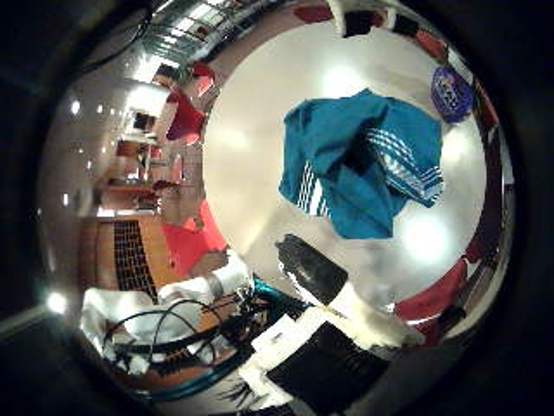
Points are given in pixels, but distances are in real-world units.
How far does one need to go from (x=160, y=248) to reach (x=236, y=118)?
147.08 inches

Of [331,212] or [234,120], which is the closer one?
[331,212]

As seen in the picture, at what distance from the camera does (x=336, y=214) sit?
215 millimetres

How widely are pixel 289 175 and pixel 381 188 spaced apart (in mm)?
153

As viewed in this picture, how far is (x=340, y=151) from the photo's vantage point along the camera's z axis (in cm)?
13.7

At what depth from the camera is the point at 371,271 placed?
0.200 meters

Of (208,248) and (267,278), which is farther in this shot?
(208,248)

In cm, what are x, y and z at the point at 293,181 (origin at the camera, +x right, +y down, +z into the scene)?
(3.1, -4.1, 22.6)

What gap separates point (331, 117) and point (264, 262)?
34.7cm

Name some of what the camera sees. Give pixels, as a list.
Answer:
- cloth (364, 160)

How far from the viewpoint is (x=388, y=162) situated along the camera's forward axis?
123 millimetres

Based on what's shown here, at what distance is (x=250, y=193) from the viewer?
1.167 feet

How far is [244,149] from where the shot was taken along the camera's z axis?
14.51 inches

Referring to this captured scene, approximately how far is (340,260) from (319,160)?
200 mm

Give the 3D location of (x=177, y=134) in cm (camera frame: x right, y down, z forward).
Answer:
(-97.3, -69.4, 100.2)

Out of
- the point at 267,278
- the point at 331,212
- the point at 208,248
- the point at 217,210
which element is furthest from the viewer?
the point at 208,248

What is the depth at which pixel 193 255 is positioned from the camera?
93.0cm

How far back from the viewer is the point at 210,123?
498 mm
